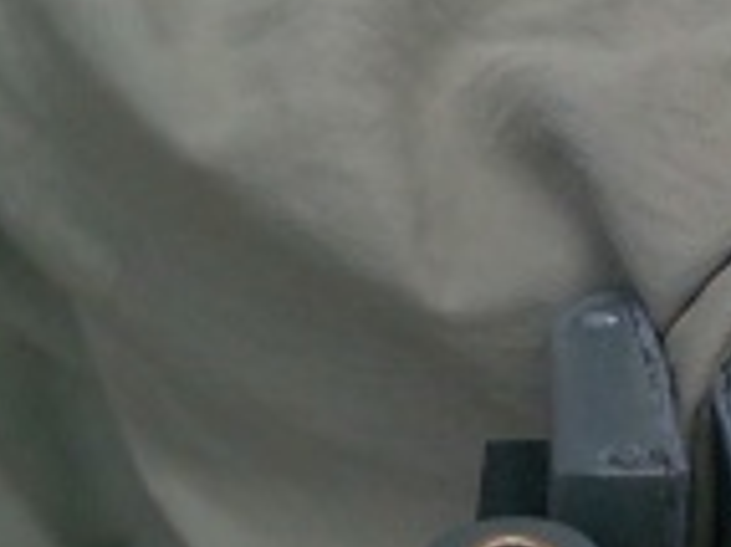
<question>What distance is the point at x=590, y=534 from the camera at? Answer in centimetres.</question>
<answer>7cm</answer>
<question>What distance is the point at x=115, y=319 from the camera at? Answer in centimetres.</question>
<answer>15cm</answer>
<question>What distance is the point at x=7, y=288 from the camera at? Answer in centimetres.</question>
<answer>18cm</answer>
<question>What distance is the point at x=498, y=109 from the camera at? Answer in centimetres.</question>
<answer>11cm</answer>
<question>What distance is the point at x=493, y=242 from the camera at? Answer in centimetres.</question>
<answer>10cm</answer>
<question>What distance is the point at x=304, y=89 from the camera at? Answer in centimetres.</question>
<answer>11cm</answer>
